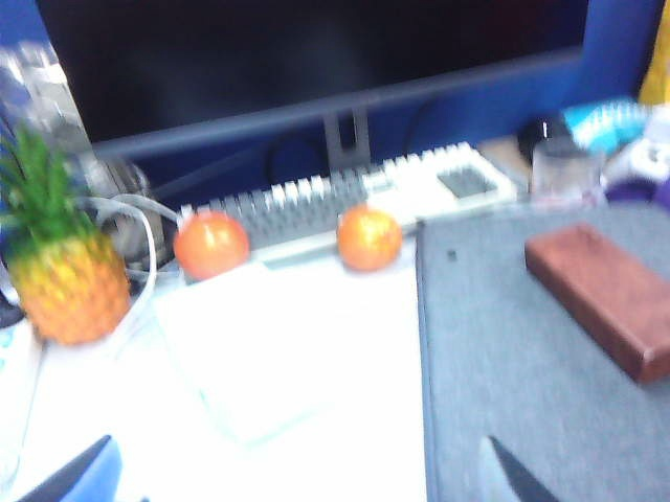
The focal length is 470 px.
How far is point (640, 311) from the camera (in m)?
0.35
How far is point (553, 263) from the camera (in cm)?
41.9
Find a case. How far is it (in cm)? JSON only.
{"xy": [601, 297], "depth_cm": 37.1}
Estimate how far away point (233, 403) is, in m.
0.36
